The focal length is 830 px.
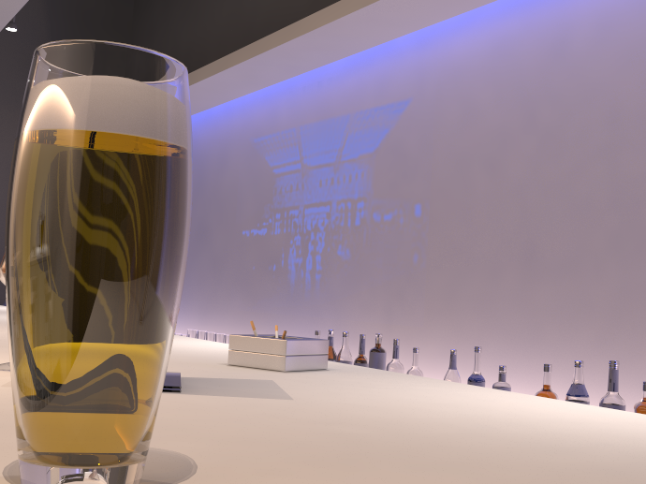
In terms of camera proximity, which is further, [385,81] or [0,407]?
[385,81]

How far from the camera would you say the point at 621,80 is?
2973 mm

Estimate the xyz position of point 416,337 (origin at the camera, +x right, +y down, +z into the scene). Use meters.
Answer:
(0.43, 0.44, 3.79)

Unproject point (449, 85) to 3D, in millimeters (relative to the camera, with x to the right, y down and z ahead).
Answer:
(571, -704, 3753)

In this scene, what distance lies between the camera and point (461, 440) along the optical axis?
730mm

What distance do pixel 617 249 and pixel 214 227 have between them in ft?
10.8

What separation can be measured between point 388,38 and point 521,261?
4.18 ft

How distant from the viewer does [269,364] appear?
132 centimetres

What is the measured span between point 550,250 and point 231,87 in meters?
2.47

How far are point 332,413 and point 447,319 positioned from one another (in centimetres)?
283

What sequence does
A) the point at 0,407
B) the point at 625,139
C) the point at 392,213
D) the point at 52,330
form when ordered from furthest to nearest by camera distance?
the point at 392,213, the point at 625,139, the point at 0,407, the point at 52,330

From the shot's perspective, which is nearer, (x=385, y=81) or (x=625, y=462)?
(x=625, y=462)

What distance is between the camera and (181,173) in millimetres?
477

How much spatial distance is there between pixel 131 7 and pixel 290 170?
349 cm

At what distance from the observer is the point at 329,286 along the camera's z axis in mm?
4432

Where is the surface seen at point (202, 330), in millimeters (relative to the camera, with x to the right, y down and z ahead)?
(-747, 553, 5147)

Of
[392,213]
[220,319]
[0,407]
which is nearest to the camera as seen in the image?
[0,407]

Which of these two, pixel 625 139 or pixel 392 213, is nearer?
pixel 625 139

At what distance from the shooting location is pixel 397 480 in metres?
0.55

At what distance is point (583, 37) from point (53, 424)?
304cm

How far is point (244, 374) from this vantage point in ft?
4.00

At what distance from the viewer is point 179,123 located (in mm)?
477

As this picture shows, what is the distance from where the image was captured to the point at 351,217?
4.31m
